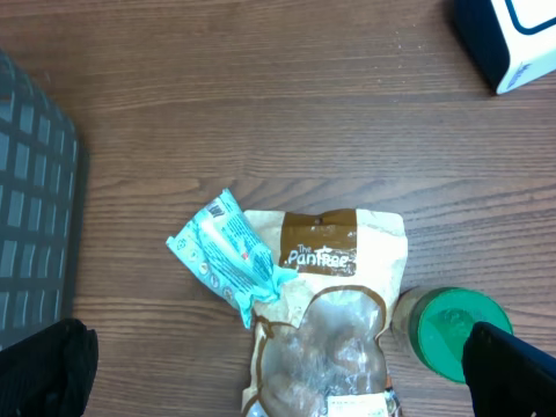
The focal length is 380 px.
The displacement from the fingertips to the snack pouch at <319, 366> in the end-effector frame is 4.1 centimetres right, 18.2 centimetres down and 15.2 centimetres forward.
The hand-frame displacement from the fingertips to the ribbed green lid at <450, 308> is 12.8 centimetres right, 10.8 centimetres down and 13.7 centimetres forward.
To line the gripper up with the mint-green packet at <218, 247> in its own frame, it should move 4.6 centimetres left and 10.7 centimetres down.
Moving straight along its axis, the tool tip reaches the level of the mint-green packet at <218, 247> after 21.7 centimetres.
